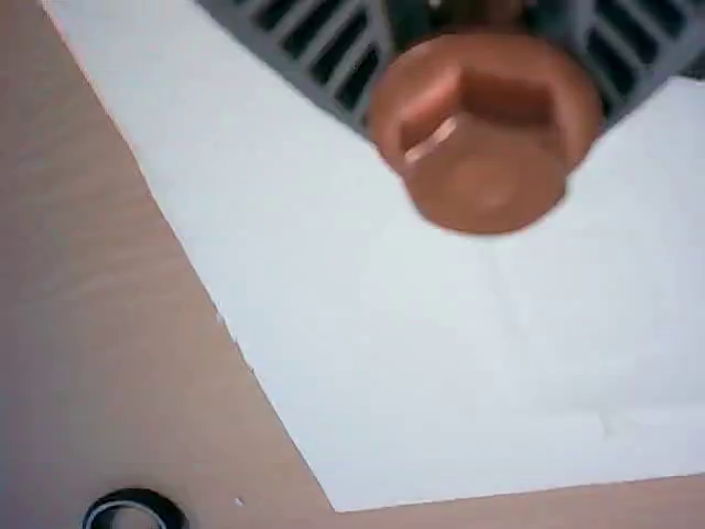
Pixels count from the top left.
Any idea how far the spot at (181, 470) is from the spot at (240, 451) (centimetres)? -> 3.0 cm
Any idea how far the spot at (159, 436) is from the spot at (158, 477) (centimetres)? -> 2.0 cm
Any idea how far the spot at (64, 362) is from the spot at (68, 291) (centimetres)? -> 3.2 cm
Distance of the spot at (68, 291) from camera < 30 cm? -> yes
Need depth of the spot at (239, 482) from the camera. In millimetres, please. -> 236 mm
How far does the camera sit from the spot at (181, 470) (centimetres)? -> 23.6 cm
